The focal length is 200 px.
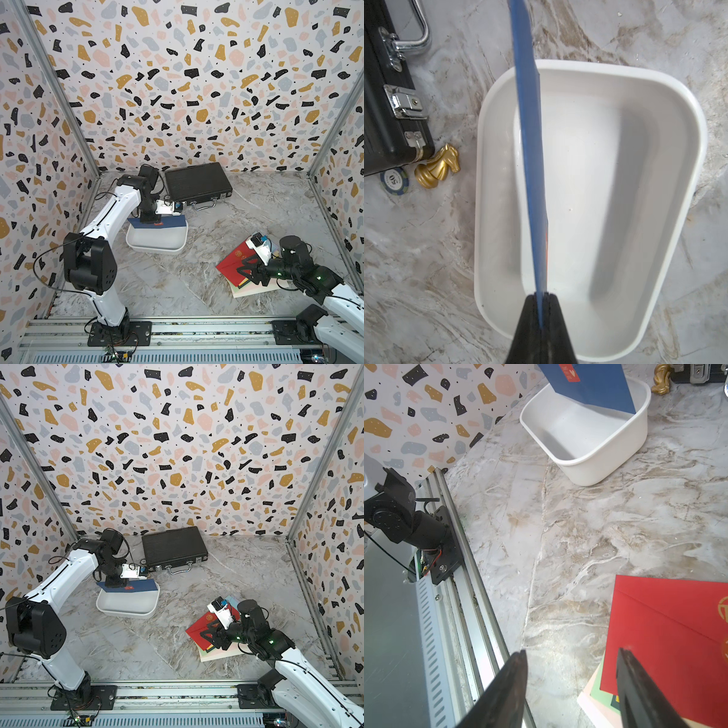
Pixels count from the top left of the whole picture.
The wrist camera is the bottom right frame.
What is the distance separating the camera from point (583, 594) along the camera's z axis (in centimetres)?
25.8

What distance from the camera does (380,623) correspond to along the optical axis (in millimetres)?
459

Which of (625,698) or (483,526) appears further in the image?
(483,526)

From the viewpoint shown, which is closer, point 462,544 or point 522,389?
point 462,544

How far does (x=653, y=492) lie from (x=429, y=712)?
0.41m

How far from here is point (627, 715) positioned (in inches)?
3.06

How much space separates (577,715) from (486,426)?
28.53 inches

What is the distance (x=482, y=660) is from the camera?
0.967ft

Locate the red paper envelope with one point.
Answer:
[694,663]

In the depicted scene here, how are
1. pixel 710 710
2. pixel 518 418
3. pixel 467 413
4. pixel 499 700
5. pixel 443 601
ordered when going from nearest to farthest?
pixel 499 700 → pixel 710 710 → pixel 443 601 → pixel 518 418 → pixel 467 413

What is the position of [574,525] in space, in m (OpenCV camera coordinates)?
(0.046, -0.029, 0.311)

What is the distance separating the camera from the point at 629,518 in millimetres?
268

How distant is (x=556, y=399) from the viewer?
42.4 centimetres

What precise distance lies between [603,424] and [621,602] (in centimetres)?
32.1

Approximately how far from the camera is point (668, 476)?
264 mm

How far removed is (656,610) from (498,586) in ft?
0.77

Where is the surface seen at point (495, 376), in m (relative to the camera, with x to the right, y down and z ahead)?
(-0.140, -0.458, 0.612)

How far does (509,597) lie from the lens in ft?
1.04
